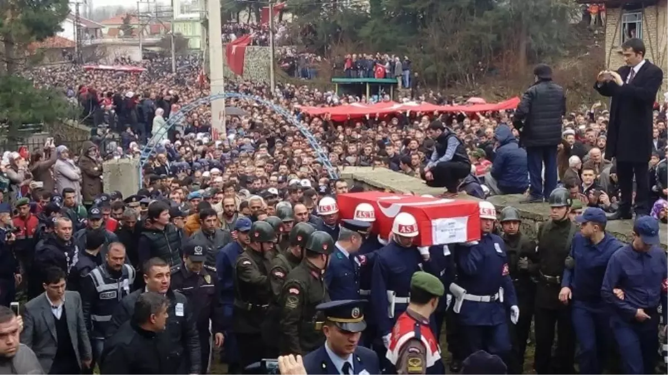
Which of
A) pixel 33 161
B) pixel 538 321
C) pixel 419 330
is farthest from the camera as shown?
pixel 33 161

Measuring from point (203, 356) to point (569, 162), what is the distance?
626 cm

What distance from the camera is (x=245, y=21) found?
3068 inches

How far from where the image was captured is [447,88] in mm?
47656

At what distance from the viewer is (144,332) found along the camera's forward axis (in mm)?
6156

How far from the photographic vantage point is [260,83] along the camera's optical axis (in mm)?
54750

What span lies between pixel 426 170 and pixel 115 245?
3.93m

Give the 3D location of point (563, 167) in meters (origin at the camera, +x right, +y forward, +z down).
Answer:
(3.33, 13.91, -0.29)

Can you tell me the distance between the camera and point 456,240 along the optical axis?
8.01 metres

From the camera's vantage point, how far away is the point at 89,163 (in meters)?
16.1

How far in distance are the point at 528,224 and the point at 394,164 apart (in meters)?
9.11

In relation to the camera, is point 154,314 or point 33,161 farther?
point 33,161

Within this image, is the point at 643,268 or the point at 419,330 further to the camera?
the point at 643,268

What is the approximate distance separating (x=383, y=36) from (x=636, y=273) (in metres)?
42.3

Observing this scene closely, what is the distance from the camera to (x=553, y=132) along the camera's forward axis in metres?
10.0

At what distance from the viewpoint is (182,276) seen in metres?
8.55

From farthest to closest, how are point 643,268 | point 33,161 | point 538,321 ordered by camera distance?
point 33,161, point 538,321, point 643,268

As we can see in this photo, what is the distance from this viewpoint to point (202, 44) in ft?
229

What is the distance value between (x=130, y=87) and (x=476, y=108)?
1817 centimetres

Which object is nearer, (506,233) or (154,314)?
(154,314)

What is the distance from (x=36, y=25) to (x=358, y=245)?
626 inches

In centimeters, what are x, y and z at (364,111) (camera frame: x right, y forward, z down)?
(97, 3019, -240)

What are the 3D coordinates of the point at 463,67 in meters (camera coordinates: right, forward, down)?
(6.43, 47.38, -5.94)
